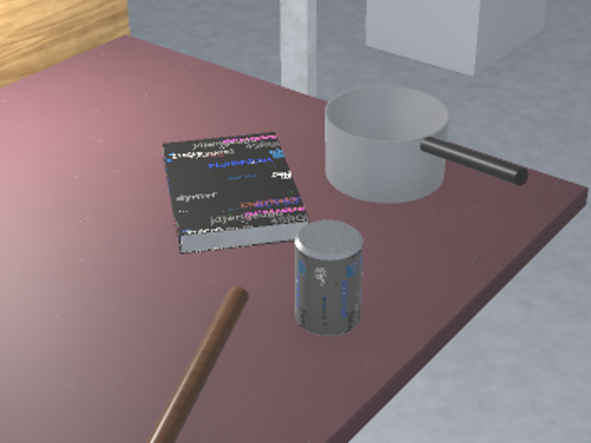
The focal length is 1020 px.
Q: Which of the can @ (328, 278) and the book @ (231, 193) is the camera farther from?
A. the can
B. the book
A: B
Q: Which of the pot @ (395, 161) and the hammer @ (173, 418) is the camera farther from?
A. the pot
B. the hammer
A: A
Q: Which of the point at (213, 114) and the point at (280, 179) is the camera farther from?
A. the point at (213, 114)
B. the point at (280, 179)
A: A
Q: Which of the point at (213, 94) and the point at (397, 157) is the camera farther from?
A. the point at (397, 157)
B. the point at (213, 94)
A: B
Q: Which of the point at (228, 335) and the point at (355, 97) is the camera farther from?
A. the point at (228, 335)
B. the point at (355, 97)
A: B
Q: please estimate depth for the point at (248, 144)
A. 0.83 m
B. 0.48 m
C. 1.46 m
D. 2.54 m
A: C
